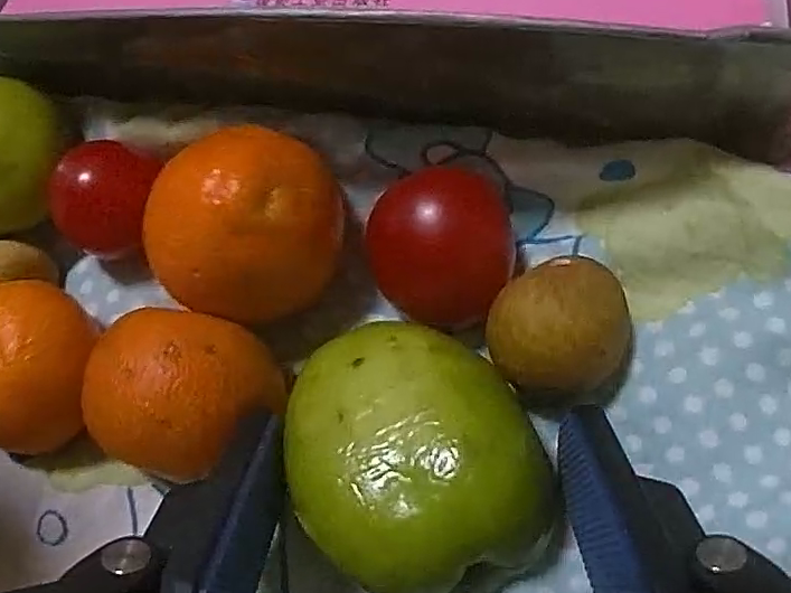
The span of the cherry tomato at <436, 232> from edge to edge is 0.027 meters.
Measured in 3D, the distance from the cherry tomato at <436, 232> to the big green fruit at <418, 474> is 0.046 meters.
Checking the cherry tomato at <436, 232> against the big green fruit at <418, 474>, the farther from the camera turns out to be the cherry tomato.
